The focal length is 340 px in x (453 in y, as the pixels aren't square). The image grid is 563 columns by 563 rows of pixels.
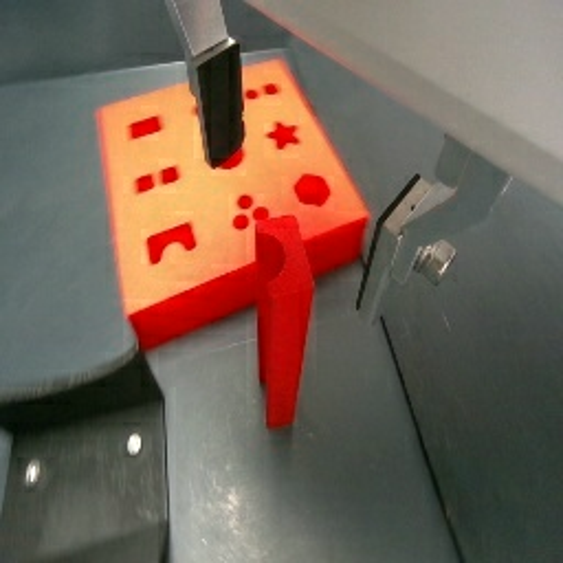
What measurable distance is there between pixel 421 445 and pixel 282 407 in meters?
0.122

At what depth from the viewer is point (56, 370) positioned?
30.8 centimetres

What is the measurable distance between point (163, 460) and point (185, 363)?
0.066m

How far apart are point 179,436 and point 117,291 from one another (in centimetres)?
13.5

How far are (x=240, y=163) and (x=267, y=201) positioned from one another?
0.049 meters

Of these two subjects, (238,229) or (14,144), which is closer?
(238,229)

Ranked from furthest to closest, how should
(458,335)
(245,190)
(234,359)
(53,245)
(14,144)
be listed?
(14,144) → (53,245) → (245,190) → (234,359) → (458,335)

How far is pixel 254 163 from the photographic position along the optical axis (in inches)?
14.12

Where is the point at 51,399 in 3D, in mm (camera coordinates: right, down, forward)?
(-163, 64, 247)

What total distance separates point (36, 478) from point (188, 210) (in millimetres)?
203

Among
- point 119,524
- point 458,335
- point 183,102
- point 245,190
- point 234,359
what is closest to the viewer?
point 119,524

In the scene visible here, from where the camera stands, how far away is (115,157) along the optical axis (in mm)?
359

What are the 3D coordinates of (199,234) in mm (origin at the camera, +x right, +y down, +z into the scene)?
(-70, -33, 315)

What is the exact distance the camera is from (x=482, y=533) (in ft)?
0.774

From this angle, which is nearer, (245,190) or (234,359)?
(234,359)

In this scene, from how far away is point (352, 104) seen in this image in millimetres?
417

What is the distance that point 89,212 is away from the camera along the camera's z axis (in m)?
0.393

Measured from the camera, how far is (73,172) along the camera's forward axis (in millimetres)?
422

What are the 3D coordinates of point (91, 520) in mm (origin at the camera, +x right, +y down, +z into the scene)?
(-135, 132, 249)

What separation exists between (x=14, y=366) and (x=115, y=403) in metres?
0.115

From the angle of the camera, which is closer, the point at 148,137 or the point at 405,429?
the point at 405,429

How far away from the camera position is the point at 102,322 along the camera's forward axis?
1.085 feet

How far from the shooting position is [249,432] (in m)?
0.287
